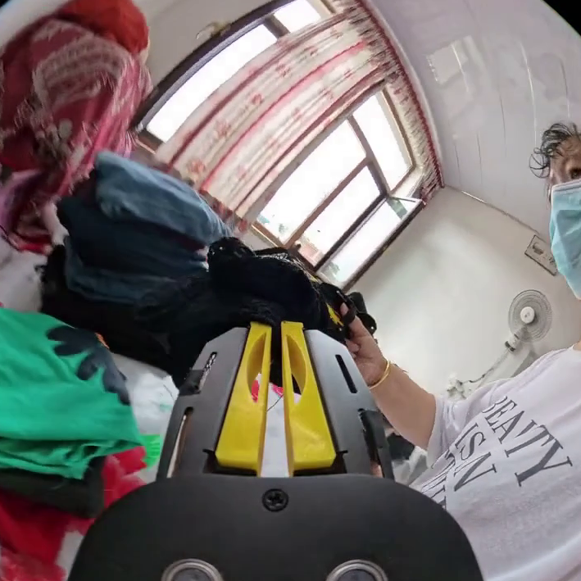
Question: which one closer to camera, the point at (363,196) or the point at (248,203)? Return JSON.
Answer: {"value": "point at (248,203)"}

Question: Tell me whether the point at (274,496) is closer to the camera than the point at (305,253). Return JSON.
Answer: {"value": true}

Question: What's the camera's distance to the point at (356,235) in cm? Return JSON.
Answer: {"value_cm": 264}

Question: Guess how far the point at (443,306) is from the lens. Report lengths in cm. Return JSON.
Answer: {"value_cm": 206}

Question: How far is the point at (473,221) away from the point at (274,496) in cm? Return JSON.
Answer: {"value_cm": 305}

